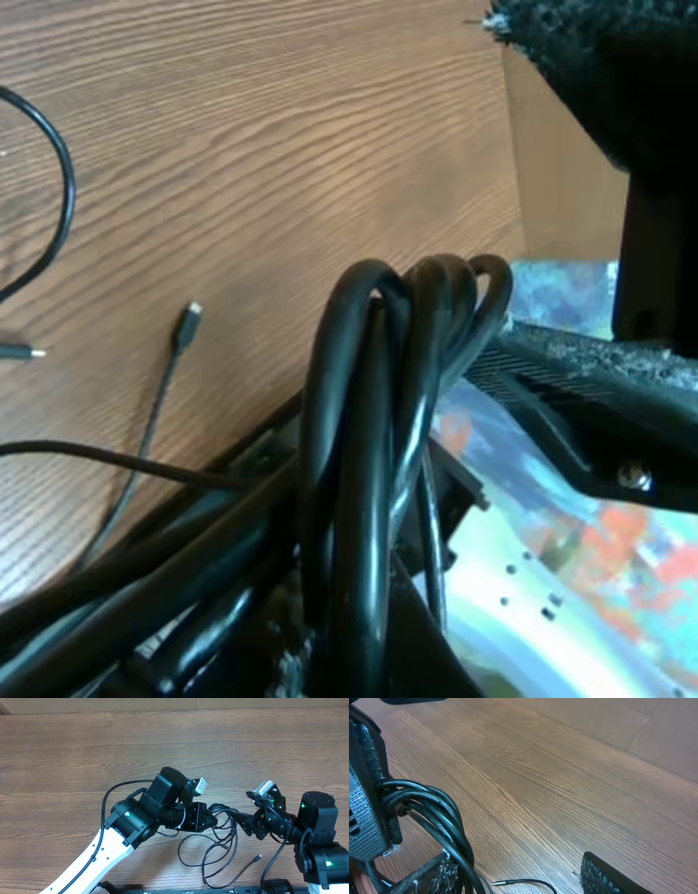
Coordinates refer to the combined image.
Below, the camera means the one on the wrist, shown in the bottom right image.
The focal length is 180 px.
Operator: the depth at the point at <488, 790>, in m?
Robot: 0.489
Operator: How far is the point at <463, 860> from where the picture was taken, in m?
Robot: 0.087
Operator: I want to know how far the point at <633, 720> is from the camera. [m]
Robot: 0.506
